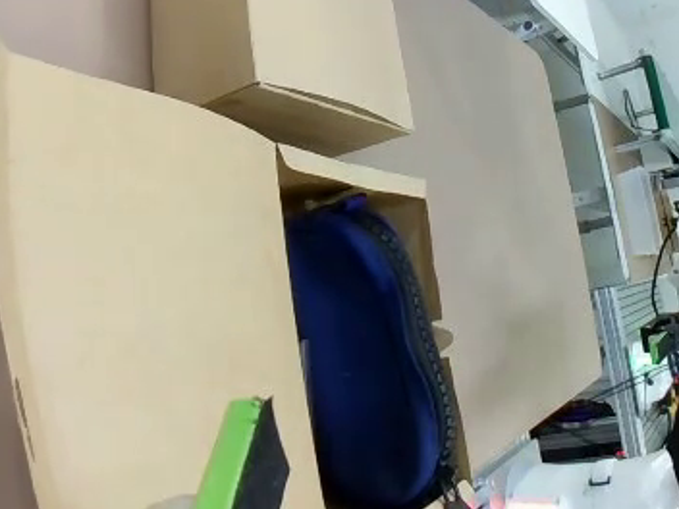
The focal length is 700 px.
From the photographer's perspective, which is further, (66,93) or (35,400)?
(66,93)

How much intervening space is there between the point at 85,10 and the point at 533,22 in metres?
1.467

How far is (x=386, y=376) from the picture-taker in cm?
44.4

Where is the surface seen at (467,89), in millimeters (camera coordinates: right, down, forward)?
(162, -212, 869)

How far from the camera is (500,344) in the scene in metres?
0.808

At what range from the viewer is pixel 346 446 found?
0.448 meters

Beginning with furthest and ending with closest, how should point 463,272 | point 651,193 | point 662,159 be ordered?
point 662,159
point 651,193
point 463,272

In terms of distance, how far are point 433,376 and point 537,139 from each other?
0.717 metres

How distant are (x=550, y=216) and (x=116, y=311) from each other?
35.78 inches

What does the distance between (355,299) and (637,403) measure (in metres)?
1.709

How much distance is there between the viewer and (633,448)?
186.1 centimetres

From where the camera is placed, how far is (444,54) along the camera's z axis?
0.826m

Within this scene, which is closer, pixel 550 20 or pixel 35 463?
pixel 35 463

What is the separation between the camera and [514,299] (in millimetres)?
865

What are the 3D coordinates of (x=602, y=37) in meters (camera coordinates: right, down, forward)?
(0.936, -0.786, 2.311)

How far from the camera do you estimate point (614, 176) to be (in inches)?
81.18

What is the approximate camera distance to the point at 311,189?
0.463 meters

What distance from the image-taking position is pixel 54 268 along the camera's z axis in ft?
0.730

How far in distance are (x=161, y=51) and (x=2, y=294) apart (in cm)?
25.8

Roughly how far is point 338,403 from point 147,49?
0.848 ft

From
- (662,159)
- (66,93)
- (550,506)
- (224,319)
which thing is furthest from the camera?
(662,159)

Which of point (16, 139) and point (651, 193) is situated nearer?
point (16, 139)

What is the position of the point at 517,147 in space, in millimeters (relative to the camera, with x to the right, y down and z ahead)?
(258, -156, 987)
